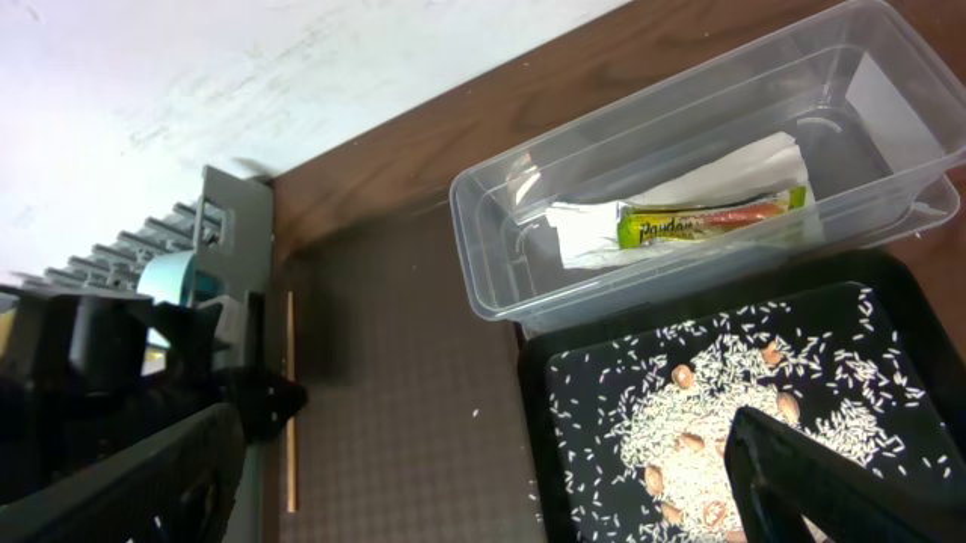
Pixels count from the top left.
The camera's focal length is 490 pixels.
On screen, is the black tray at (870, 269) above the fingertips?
yes
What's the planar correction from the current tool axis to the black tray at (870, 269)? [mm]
270 right / 68 down
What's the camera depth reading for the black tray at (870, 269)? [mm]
336
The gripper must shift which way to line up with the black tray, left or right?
right
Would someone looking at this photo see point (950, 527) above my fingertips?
no
